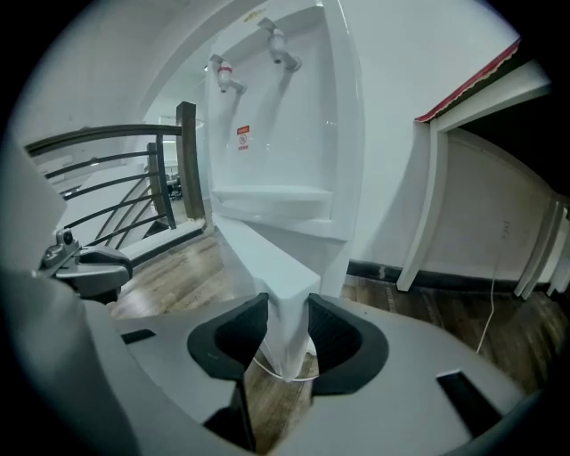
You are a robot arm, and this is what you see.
Which is closest to the camera between point (352,133) and point (245,209)?
point (352,133)
Depth of point (259,242) from the viewer? Roughly is fine.
151 millimeters
Point (296,170) — depth? Roughly is fine.
185 millimeters
Which is the far one, point (384,178) or point (341,129)?
point (384,178)
